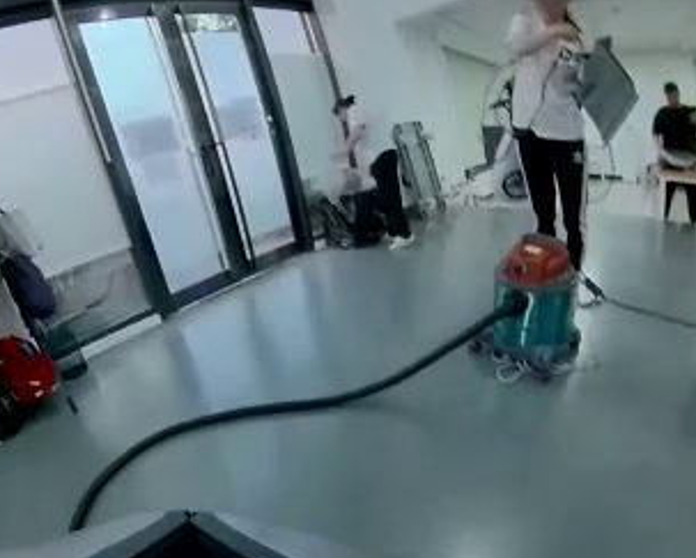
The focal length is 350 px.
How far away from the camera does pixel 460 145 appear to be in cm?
576.8

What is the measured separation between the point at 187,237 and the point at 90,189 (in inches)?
34.12

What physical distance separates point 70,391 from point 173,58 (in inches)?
105.70

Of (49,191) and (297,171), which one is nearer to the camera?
(49,191)

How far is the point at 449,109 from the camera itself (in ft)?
17.82

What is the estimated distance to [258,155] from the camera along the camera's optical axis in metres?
3.15

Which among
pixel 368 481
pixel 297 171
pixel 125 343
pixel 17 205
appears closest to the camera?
pixel 368 481

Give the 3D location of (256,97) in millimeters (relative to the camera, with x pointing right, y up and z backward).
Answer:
(-720, 1700, -3094)

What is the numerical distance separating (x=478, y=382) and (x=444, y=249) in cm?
192.2

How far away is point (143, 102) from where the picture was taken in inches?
88.86

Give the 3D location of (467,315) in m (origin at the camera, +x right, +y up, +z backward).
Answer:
(0.641, -0.180, -1.978)

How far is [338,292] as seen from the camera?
2.51 m

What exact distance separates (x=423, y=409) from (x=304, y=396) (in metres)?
0.47

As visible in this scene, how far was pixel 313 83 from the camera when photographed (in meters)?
3.67

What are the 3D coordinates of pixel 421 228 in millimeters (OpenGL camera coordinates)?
(794, 540, -4042)

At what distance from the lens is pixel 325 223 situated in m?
3.73

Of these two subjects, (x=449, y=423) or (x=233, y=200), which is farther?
(x=233, y=200)

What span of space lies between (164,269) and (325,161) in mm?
2138

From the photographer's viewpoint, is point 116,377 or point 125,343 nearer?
point 116,377

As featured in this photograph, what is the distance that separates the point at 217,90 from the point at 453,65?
4.38 m

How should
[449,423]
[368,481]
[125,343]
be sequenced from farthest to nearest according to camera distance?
[125,343] > [449,423] > [368,481]

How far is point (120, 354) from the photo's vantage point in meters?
1.95

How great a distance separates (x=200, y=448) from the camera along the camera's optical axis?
1112 mm
